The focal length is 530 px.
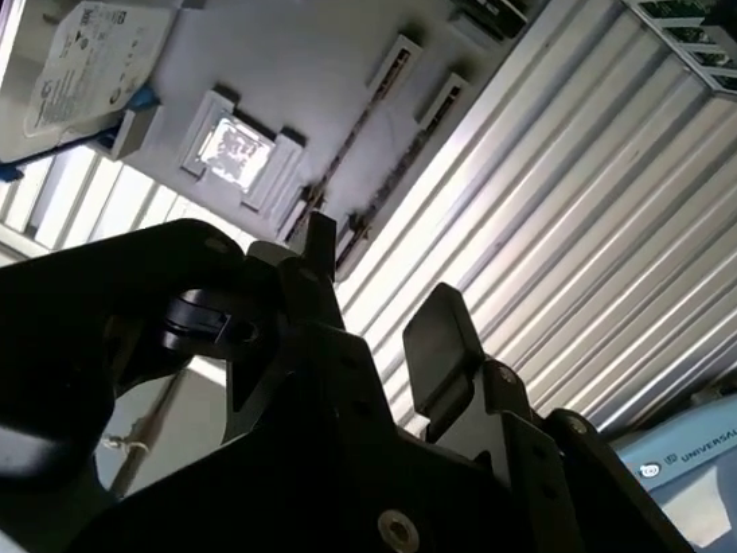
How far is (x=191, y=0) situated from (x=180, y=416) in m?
0.36

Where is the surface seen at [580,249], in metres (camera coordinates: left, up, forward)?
(-0.148, 0.019, 0.375)

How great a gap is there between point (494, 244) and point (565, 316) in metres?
0.09

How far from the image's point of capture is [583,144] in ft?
1.13

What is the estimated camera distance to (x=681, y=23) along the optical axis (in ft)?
0.91

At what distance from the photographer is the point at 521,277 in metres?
0.38

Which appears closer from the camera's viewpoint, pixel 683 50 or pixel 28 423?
pixel 28 423

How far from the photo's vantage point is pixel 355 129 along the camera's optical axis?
0.33m

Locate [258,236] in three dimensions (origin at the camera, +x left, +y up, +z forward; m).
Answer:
(0.075, 0.027, 0.362)

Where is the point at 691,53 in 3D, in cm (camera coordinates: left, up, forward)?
(-18.1, 12.5, 30.2)

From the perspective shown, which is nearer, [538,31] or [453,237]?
[538,31]

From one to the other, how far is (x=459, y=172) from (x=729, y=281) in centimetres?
21.8

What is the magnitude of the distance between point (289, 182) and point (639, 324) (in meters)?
0.28

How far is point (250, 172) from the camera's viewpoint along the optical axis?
0.33m

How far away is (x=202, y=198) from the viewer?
34.9 centimetres

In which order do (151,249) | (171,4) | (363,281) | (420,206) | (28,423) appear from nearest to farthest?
1. (28,423)
2. (151,249)
3. (171,4)
4. (420,206)
5. (363,281)

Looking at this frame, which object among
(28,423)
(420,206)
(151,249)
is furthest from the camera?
(420,206)

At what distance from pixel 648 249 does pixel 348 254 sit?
0.694 ft

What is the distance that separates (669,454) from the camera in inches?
15.84

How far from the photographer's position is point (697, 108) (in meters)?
0.33

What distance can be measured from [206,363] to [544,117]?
0.30 m

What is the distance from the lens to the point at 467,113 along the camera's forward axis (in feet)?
1.09

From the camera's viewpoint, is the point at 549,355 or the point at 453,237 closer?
the point at 453,237
